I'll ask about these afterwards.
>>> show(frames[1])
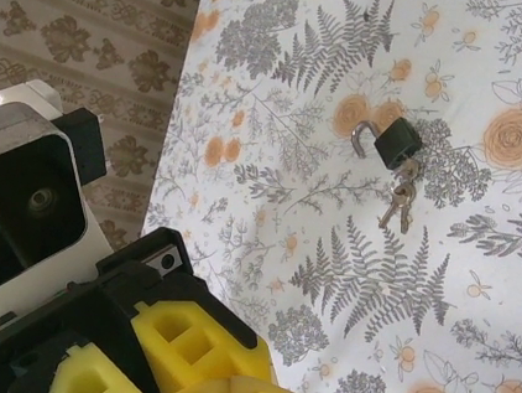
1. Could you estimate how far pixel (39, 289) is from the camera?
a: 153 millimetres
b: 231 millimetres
a
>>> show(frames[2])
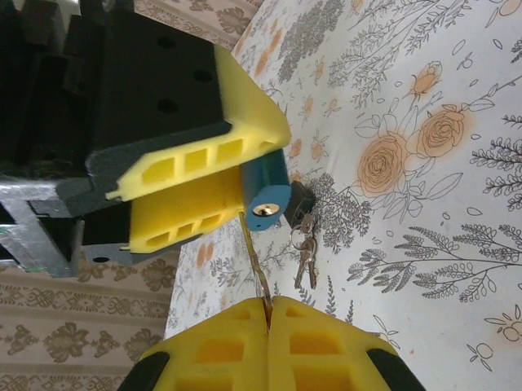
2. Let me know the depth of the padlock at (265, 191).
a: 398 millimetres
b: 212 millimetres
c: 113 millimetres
c
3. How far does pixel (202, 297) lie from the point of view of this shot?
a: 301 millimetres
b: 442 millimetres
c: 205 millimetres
b
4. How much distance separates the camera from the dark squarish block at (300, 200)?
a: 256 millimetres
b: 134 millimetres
a
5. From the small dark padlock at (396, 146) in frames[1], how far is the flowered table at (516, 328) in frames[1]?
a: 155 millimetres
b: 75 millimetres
a
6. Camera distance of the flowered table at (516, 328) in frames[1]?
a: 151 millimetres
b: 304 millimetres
b
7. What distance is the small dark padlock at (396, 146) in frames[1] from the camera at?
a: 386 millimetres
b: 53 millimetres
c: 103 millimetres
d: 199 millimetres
a
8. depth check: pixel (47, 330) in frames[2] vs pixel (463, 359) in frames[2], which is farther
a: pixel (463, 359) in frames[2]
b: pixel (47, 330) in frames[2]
b
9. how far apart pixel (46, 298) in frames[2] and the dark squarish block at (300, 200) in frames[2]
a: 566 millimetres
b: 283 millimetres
a
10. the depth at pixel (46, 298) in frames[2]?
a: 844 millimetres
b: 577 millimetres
b
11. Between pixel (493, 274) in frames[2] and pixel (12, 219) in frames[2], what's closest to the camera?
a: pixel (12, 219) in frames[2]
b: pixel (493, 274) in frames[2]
a
